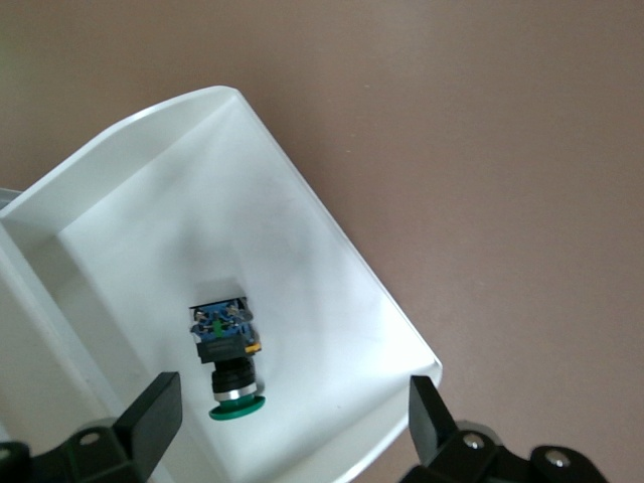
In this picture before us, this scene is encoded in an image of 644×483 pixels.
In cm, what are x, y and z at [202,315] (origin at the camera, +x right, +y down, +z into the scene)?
(-8.2, 4.9, 26.2)

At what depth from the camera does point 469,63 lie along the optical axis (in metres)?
0.349

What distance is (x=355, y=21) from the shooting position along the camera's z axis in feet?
1.181

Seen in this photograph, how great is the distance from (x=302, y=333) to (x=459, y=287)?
15.2 centimetres

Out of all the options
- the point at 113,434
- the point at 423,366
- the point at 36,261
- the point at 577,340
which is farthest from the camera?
the point at 577,340

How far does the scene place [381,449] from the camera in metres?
0.241

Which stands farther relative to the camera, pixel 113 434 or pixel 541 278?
pixel 541 278

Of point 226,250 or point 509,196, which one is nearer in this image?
point 226,250

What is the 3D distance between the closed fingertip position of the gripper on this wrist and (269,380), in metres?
0.130

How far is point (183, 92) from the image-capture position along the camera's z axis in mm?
375

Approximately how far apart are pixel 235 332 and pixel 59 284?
0.150 meters

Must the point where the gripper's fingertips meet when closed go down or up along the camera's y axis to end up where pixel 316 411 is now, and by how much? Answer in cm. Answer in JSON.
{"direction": "down", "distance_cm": 6.1}

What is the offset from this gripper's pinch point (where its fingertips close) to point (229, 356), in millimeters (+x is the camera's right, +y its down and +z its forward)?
(-51, 15, 92)

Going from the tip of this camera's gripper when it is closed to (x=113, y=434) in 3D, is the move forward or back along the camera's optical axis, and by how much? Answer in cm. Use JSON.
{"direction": "back", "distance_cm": 5.5}

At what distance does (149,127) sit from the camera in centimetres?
25.3

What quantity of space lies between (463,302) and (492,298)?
1.00 inches

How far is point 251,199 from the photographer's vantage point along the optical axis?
287mm

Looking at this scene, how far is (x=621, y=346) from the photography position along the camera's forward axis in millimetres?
330

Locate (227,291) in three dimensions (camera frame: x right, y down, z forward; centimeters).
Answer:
(-7.1, 3.6, 28.7)

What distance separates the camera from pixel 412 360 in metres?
0.276

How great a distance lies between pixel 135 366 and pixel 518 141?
36.7 centimetres

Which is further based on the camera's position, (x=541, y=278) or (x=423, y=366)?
(x=541, y=278)

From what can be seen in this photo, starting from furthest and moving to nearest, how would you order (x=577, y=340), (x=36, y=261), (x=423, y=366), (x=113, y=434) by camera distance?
(x=577, y=340)
(x=36, y=261)
(x=423, y=366)
(x=113, y=434)

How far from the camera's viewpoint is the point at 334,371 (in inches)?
11.04

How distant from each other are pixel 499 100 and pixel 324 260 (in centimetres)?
21.9

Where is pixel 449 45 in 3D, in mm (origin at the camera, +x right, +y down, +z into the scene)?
(113, -179, 351)

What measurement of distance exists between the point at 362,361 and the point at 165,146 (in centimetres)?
21.4
